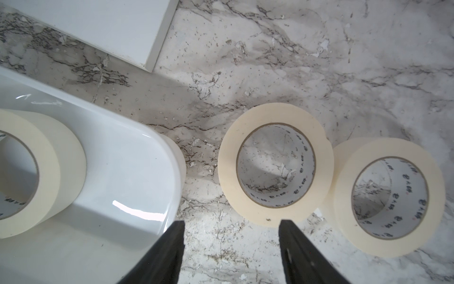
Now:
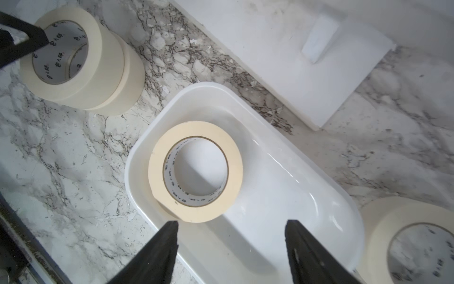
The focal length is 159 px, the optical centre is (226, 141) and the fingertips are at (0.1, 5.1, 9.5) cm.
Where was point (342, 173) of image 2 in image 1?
[196, 108]
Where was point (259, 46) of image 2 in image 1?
out of view
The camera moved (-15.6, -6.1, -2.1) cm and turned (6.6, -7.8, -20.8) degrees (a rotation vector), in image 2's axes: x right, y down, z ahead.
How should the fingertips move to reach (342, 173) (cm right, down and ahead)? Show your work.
Match in image 1: (196, 108)
Lens distortion: small
Corrected for the turn = (196, 108) rotated by (-6.6, 7.8, 20.8) degrees = (228, 122)
Shift in x = 228 - 342 = -114 px
Pixels from centre = 228 - 226 = 2 px
Depth = (focal length * move right - pixels from centre * move ahead) / shift = (159 * (-15.6) - 2 * (-2.1)) / (-114) = (-2480.4 - (-4.2)) / (-114) = -2476.2 / (-114) = 21.7 cm
Right of the camera ~ 15.7 cm
Down from the camera ~ 4.2 cm
From the fingertips = (right, down, depth) - fingertips = (15.7, 4.2, 21.7) - (0.1, 5.1, 9.5) = (15.6, -0.9, 12.2) cm
Between the fingers? no
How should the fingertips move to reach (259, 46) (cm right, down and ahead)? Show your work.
Match in image 1: out of view, so can't triangulate
Depth by eye ~ 22.8 cm
Right of the camera ~ 4.7 cm
Down from the camera ~ -12.6 cm
From the fingertips = (right, down, depth) - fingertips = (4.7, -12.6, 22.8) - (0.1, 5.1, 9.5) = (4.6, -17.7, 13.3) cm
Between the fingers? no
